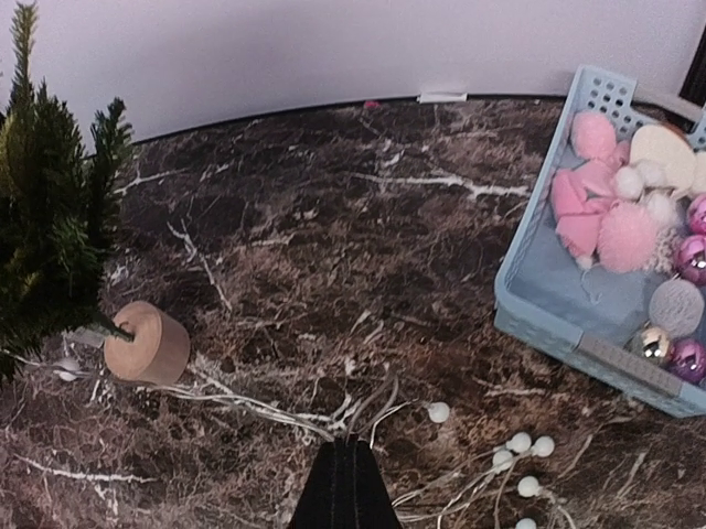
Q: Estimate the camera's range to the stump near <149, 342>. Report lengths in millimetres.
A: Close to 303mm.
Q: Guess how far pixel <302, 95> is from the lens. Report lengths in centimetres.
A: About 48.9cm from the camera.
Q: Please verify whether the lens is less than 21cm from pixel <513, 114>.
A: No.
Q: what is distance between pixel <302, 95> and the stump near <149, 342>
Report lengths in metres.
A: Just about 0.376m.
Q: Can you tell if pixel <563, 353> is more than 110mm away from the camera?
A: Yes.
